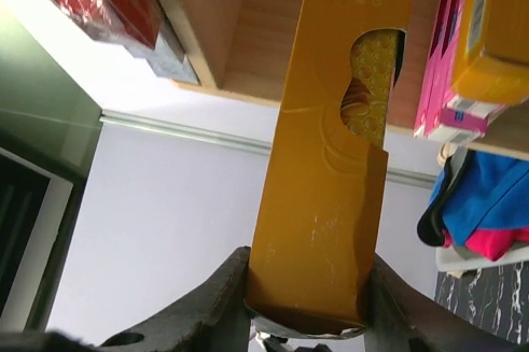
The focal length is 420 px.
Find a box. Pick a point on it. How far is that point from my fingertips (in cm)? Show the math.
Where the fingertips would meet: at (308, 254), depth ~ 14.9 cm
Box: at (320, 210), depth ~ 12.3 cm
Ahead = object depth - fingertip depth = 12.3 - 14.9 = -2.6 cm
Right of the fingertips ~ 0.4 cm
Down from the fingertips ~ -1.6 cm
Distance = sqrt(ahead**2 + right**2 + down**2) = sqrt((-2.6)**2 + 0.4**2 + (-1.6)**2) = 3.1 cm
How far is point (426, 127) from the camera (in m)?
0.31
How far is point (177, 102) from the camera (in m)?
0.97
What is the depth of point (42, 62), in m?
1.16
